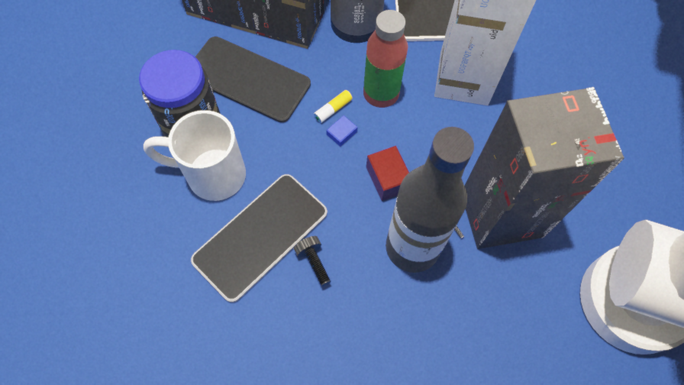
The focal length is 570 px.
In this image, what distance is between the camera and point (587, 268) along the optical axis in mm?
614

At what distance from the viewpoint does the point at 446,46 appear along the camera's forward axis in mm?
638

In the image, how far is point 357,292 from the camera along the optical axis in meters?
0.600

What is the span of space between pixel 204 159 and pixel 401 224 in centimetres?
26.5

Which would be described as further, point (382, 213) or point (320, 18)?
point (320, 18)

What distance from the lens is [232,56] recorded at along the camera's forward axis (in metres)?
0.712

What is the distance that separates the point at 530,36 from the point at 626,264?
34.6 centimetres

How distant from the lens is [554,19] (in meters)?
0.753

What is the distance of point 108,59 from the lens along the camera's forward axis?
0.718 m

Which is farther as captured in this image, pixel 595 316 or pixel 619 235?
pixel 619 235

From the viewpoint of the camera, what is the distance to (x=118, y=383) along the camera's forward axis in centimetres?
56.1

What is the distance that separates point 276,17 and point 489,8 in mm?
265

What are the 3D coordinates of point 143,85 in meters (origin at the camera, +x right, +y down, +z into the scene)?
(-0.202, -0.109, 0.576)

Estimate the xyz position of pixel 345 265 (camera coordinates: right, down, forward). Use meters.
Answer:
(0.004, 0.079, 0.612)

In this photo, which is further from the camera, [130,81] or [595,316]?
[130,81]

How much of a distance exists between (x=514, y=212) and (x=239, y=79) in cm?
36.8

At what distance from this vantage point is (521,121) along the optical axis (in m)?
0.465

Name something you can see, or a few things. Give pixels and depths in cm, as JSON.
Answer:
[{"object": "bottle", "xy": [385, 59], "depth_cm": 60.9}, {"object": "block", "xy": [386, 171], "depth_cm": 62.3}, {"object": "phone", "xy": [253, 79], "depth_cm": 69.8}]
